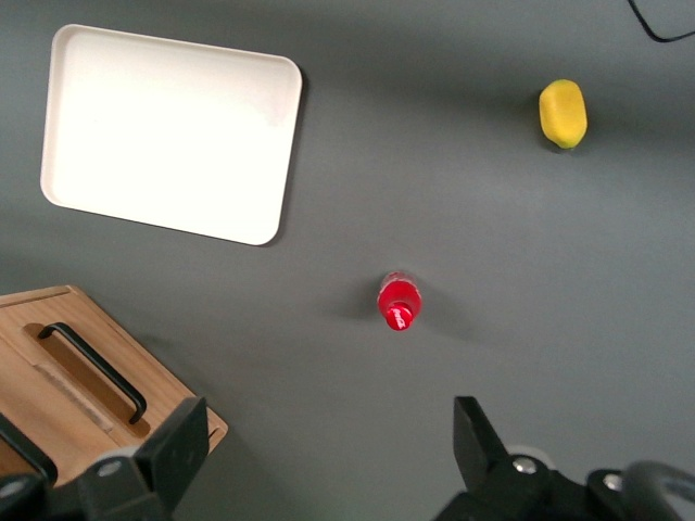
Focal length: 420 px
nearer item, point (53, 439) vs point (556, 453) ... Point (53, 439).
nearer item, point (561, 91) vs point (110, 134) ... Point (561, 91).
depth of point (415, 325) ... 613 millimetres.
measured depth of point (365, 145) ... 591 millimetres.
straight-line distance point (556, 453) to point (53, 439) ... 649 millimetres.
